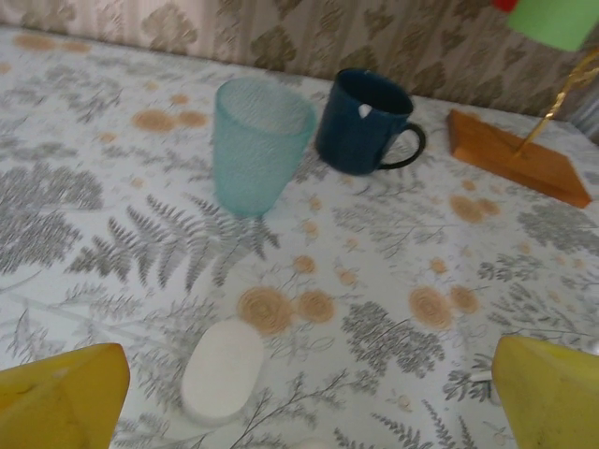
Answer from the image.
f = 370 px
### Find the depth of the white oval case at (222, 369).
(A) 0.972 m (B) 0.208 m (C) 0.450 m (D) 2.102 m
B

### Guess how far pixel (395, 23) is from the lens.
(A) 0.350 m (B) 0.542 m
B

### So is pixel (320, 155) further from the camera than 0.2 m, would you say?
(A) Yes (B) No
A

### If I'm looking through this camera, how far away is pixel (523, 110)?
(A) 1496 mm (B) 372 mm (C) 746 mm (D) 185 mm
C

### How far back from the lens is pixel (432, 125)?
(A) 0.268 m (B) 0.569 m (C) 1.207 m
B

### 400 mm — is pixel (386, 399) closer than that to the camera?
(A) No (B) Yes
B

